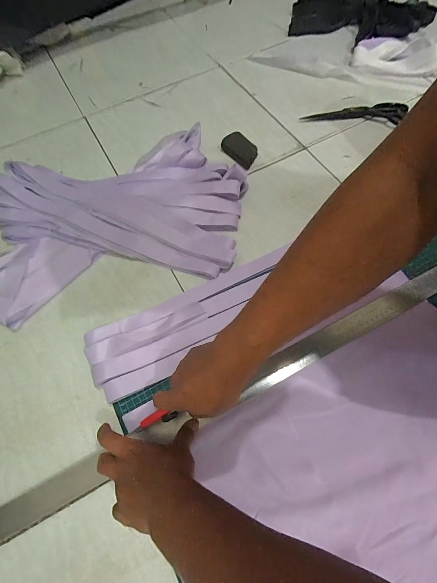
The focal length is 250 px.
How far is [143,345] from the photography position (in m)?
0.386

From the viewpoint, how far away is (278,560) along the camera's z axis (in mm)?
136

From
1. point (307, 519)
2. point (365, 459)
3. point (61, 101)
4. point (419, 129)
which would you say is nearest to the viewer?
point (419, 129)

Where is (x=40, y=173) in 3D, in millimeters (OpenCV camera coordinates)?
(-357, -226, 542)

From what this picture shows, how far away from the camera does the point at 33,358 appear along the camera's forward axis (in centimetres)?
39.8

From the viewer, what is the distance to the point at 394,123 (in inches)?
24.27

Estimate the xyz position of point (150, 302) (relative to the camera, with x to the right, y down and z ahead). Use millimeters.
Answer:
(-119, 27, 441)

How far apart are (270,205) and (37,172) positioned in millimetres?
471

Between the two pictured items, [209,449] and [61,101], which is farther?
[61,101]

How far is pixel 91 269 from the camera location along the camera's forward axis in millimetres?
477

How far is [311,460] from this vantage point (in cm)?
30.0

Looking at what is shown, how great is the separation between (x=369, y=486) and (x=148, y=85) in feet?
3.253

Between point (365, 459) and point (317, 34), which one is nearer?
point (365, 459)

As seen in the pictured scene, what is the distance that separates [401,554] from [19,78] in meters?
1.267

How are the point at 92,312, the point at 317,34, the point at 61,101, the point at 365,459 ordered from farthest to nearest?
the point at 317,34
the point at 61,101
the point at 92,312
the point at 365,459

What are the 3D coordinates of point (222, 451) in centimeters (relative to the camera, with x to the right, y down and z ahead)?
(0.6, 22.3, 31.1)

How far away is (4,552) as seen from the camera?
0.276m

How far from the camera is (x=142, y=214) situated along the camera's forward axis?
18.86 inches

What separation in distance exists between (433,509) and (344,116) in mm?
766

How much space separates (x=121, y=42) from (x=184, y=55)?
0.739 feet

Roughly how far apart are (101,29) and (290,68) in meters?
0.587

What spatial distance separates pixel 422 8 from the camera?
775mm

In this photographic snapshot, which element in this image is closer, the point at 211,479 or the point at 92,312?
the point at 211,479
